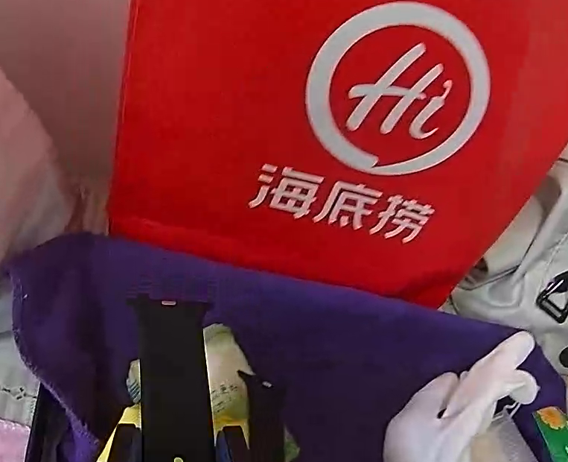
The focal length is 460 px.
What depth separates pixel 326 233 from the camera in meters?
0.241

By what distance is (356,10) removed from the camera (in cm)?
16.1

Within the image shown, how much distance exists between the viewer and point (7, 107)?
157 millimetres

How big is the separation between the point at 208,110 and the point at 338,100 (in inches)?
2.14

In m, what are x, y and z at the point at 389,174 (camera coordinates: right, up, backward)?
(0.052, 0.028, -0.219)

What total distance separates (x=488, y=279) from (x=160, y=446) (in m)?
0.285

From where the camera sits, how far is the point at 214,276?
23.8 centimetres

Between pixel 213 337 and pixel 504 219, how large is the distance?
0.600ft

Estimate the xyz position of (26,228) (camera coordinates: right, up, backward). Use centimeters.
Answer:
(-11.6, 0.5, -18.6)

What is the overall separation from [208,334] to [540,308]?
25.4 centimetres

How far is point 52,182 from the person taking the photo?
0.202m

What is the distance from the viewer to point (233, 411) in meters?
0.180

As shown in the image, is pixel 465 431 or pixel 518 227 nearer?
pixel 465 431

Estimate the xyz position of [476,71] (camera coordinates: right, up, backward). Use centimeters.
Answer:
(8.7, 7.3, -18.3)

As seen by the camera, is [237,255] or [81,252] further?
[237,255]

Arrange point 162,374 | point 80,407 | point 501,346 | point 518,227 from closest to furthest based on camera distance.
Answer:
point 162,374 < point 80,407 < point 501,346 < point 518,227

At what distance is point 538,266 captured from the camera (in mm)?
306

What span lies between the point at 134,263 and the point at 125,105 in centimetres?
8.4

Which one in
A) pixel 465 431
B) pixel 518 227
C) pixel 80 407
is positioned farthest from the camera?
pixel 518 227

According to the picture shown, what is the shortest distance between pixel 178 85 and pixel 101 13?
10.5 cm

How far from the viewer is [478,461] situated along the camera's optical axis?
247mm

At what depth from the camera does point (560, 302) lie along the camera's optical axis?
1.003ft

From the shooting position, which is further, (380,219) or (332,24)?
(380,219)
